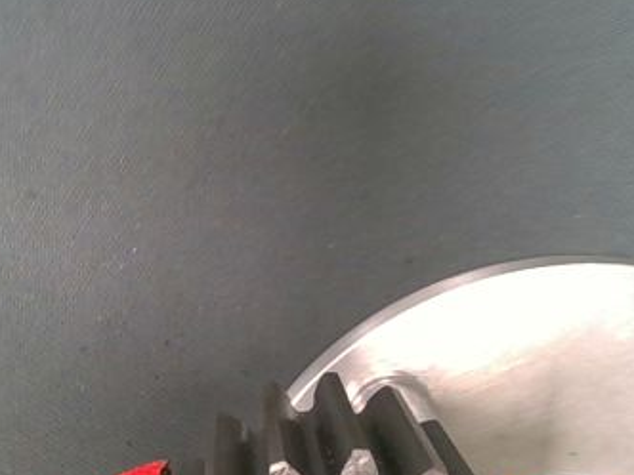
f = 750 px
[request] depth from camera for point (621, 37)
A: 5.8 inches B: 3.0 inches C: 21.6 inches D: 11.2 inches
[reply] A: 5.8 inches
[request] depth from camera for point (220, 67)
A: 3.7 inches B: 5.5 inches
[reply] B: 5.5 inches
[request] depth from camera for point (594, 351)
A: 5.9 inches B: 10.6 inches
[reply] A: 5.9 inches
[request] depth from camera for point (140, 58)
A: 3.0 inches B: 5.4 inches
[reply] B: 5.4 inches
[request] depth from camera for point (319, 416)
A: 2.4 inches B: 3.5 inches
[reply] B: 3.5 inches
[request] depth from camera for point (20, 27)
A: 5.2 inches B: 16.2 inches C: 9.2 inches
[reply] A: 5.2 inches
